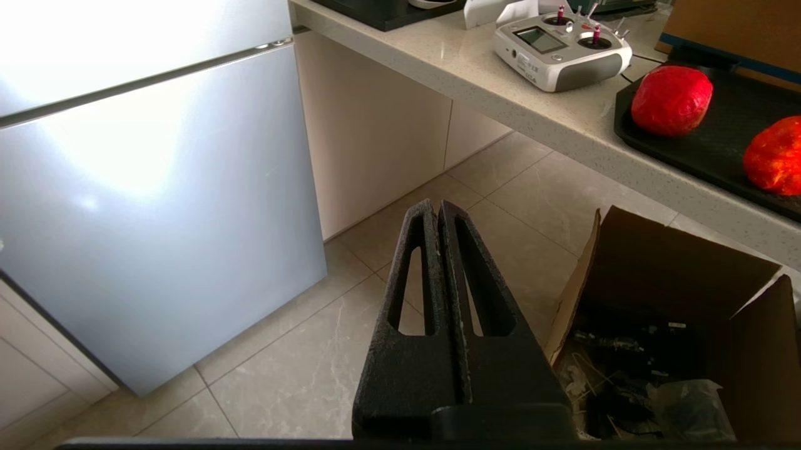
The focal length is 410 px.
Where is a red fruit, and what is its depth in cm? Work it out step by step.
Location: (674, 92)
Edge pixels: (638, 89), (706, 112)
Size in pixels = √((706 − 638)² + (112 − 89)²) = 72 px
Actual size ≈ 7.9 cm
Depth = focal length × actual size / size in pixels = 410 × 7.9 / 72 = 45.0 cm
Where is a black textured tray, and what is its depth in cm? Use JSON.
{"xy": [749, 104], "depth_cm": 57.2}
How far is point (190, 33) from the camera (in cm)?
68.1
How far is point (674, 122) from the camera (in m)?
0.470
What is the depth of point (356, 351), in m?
1.189
